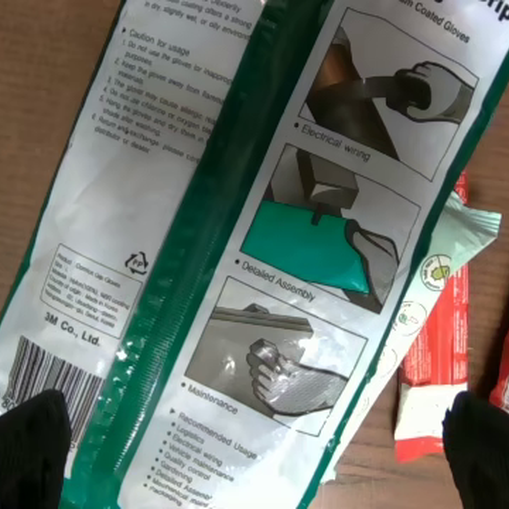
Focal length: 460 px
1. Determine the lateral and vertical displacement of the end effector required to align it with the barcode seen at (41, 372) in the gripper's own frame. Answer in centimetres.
7.4 left; 3.5 down
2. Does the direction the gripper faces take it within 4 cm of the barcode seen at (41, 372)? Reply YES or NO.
NO.
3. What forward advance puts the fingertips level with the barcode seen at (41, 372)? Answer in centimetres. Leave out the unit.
5.5
